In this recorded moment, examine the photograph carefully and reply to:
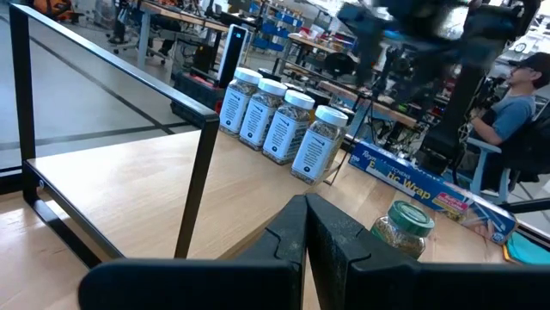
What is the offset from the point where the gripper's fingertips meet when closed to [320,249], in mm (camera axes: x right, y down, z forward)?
(2, 7, -32)

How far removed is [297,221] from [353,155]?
0.620 meters

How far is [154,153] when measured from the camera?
34.4cm

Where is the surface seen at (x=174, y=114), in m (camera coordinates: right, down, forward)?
(-0.962, -0.406, 2.595)

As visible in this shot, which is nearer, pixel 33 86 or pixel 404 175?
pixel 404 175

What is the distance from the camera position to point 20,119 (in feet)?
0.783

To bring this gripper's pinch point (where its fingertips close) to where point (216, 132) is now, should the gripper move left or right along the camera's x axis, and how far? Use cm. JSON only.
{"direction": "left", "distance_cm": 3.9}

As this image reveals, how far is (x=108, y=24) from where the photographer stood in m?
4.315

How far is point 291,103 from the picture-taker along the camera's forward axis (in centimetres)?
40.4

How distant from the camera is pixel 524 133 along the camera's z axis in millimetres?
1831

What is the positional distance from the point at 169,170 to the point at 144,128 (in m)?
2.052

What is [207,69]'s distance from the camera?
3399 millimetres

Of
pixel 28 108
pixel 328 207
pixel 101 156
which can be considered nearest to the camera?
pixel 328 207

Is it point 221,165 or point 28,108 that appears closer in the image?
point 28,108

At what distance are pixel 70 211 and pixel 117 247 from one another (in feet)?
0.197

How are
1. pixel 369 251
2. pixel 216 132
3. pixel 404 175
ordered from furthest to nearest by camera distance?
pixel 404 175 → pixel 216 132 → pixel 369 251

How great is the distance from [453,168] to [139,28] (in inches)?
142.69

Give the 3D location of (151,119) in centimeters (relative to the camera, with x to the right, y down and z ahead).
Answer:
(-105.1, -32.1, 232.6)

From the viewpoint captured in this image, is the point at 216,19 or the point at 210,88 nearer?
the point at 210,88

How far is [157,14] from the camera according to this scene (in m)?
2.912

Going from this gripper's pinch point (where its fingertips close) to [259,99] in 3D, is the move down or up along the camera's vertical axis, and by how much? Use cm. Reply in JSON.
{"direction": "up", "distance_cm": 10.6}

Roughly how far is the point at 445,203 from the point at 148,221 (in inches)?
22.82

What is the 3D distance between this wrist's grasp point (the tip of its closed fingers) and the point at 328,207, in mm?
23

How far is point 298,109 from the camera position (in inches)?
16.05

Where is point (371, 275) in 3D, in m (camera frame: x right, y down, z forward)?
(0.016, 0.020, 0.047)

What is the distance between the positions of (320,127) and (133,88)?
9.618 feet

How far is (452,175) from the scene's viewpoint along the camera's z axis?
62.4 cm
